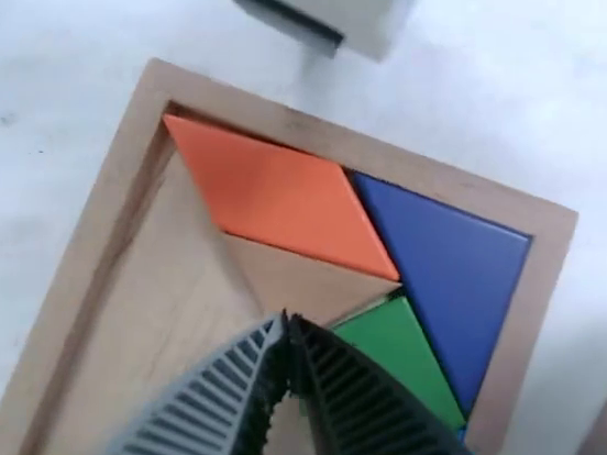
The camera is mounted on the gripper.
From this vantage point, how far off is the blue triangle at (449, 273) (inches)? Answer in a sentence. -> Looking through the camera, the blue triangle at (449, 273) is about 4.9 in away.
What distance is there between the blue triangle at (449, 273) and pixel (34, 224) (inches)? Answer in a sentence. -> The straight-line distance between the blue triangle at (449, 273) and pixel (34, 224) is 4.4 in.
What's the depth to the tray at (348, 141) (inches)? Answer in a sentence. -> Along the camera's viewing axis, the tray at (348, 141) is 5.1 in out.
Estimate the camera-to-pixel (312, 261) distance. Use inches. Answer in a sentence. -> The camera sees pixel (312, 261) at a depth of 5.0 in.
